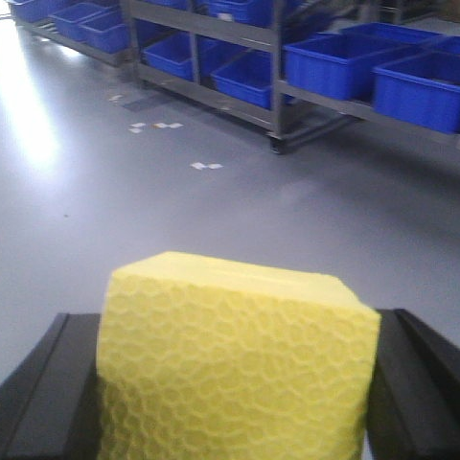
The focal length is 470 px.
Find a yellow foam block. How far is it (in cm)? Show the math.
Pixel: (230, 359)
Opposite edges: (97, 356), (374, 356)
Span in pixels = 374 − 97 = 277 px
Real span ≈ 5.5 cm
Distance from the camera = focal length × real span ÷ span in pixels = 470 × 5.5 ÷ 277 = 9.3 cm
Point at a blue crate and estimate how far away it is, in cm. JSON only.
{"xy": [422, 90], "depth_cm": 168.9}
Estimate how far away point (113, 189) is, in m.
2.193
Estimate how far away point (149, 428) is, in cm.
9.4
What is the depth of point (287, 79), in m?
2.164
